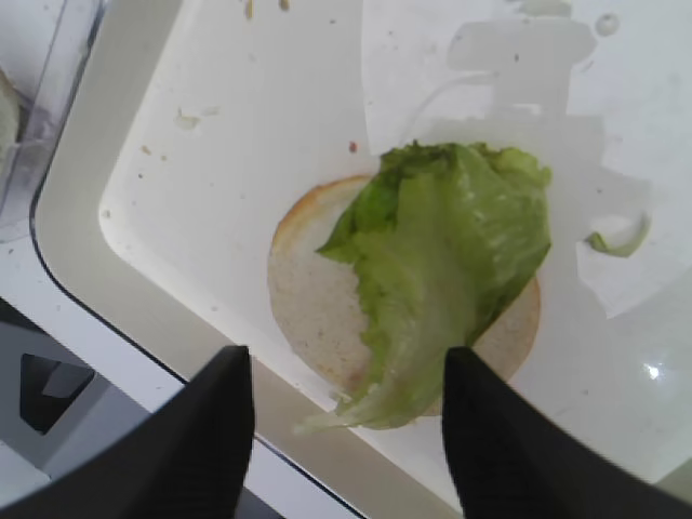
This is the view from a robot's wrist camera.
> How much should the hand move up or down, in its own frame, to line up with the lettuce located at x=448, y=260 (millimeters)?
Up 15 millimeters
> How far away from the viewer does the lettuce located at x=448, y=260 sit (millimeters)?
150 millimeters
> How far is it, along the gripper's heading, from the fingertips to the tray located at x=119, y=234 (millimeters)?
111 millimeters
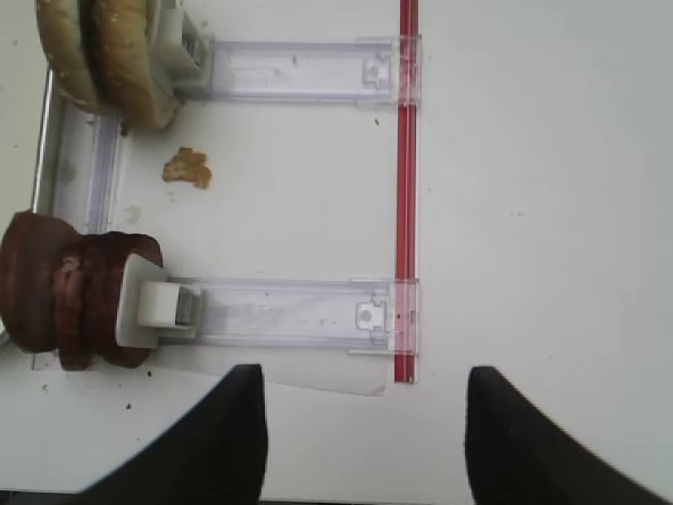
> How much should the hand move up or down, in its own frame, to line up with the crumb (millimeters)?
Up 8 millimeters
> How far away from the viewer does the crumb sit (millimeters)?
302 millimeters
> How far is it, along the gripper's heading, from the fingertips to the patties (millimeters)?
112 millimeters
